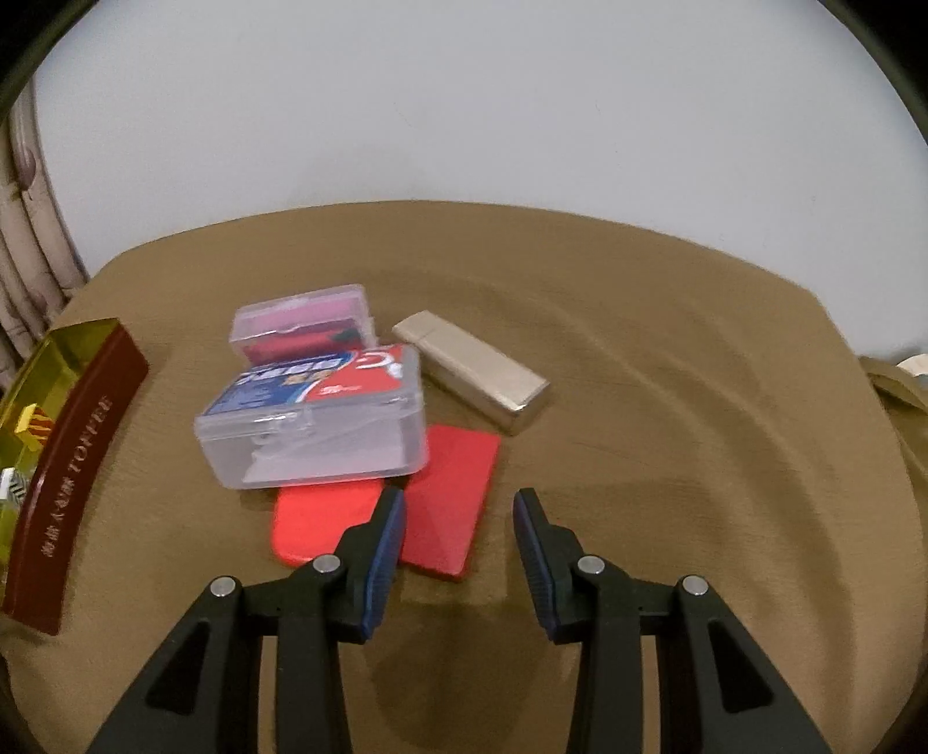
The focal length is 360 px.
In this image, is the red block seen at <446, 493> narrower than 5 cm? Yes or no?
Yes.

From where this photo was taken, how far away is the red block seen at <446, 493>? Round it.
Around 13 cm.

